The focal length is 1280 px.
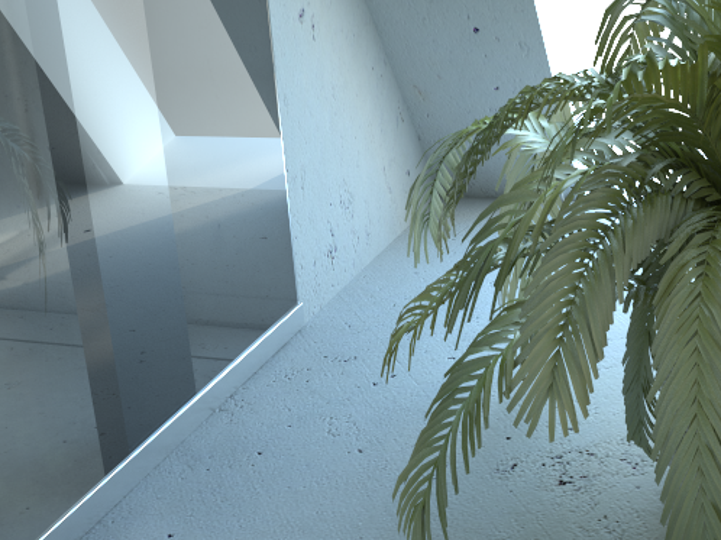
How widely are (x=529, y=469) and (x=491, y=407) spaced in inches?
9.9

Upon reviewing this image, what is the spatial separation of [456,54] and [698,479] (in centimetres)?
182

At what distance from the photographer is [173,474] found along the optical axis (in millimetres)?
2303

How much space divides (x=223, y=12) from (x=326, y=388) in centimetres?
77

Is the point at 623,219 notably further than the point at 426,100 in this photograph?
No

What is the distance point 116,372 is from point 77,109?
1.51 ft

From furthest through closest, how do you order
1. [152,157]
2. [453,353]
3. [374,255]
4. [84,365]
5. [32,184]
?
[374,255], [453,353], [152,157], [84,365], [32,184]

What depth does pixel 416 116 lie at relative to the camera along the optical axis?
3499 mm

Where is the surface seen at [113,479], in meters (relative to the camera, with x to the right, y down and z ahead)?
(-0.42, 0.36, 2.20)

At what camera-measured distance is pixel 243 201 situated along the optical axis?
2611 mm

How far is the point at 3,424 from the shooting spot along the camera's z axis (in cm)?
192

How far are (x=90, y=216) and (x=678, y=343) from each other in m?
0.98

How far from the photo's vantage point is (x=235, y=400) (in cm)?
258

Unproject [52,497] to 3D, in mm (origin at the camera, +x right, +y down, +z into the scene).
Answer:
(-492, 364, 2043)

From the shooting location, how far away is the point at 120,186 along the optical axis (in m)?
2.18

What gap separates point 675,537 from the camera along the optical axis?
1645 mm

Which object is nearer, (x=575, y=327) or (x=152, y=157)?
(x=575, y=327)

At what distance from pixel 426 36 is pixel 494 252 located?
59.1 inches

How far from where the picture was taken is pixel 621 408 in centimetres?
241

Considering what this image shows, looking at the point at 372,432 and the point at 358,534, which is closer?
the point at 358,534

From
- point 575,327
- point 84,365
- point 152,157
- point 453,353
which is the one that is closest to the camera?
point 575,327

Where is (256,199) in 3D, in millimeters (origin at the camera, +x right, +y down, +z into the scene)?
(-215, -147, 2667)

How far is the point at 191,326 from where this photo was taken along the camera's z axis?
8.00 ft
